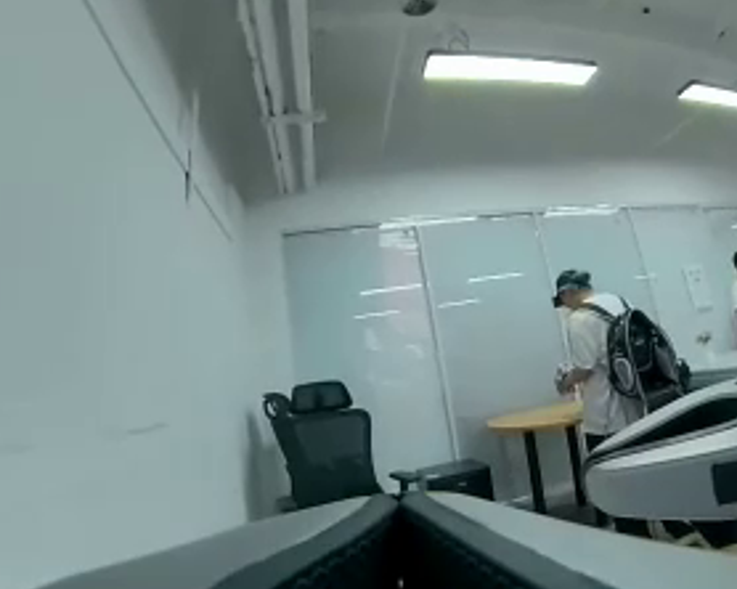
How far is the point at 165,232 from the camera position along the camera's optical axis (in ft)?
4.66

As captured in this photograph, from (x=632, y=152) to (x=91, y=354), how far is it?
4.61 meters

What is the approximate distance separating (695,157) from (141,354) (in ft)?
17.64

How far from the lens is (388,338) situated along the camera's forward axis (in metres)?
2.92

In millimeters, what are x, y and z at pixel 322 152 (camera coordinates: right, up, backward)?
(-386, 1173, -3211)

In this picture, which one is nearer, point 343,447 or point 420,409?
point 343,447

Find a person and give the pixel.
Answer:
(600, 356)

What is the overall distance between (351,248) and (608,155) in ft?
9.01

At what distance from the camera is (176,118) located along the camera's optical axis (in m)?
1.58

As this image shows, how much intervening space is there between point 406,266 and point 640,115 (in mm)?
3143

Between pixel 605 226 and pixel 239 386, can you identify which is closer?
pixel 239 386

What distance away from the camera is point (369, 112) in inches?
130.08

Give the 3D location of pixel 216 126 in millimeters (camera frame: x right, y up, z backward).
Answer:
(-938, 1036, -2298)

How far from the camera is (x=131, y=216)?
3.724 ft

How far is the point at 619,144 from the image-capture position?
3547 mm

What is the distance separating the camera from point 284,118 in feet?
7.17

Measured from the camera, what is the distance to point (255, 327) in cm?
282.8

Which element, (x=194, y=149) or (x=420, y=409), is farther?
(x=420, y=409)
